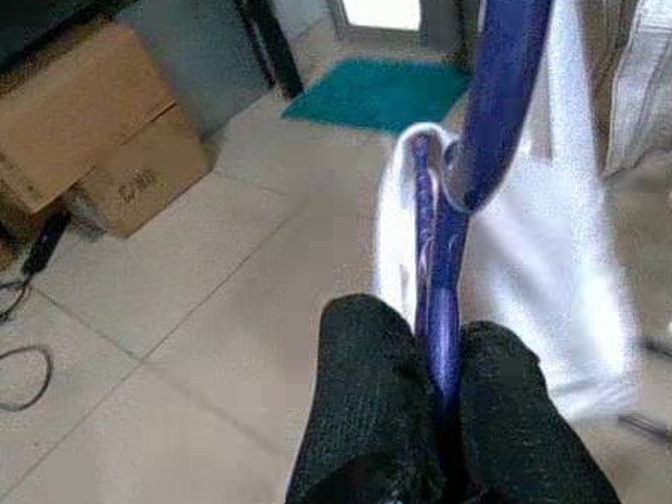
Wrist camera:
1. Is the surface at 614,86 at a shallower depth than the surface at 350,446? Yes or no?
no
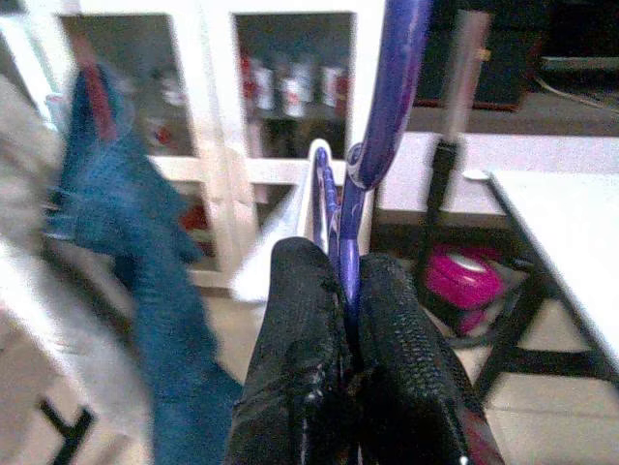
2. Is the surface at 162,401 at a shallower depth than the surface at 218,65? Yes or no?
yes
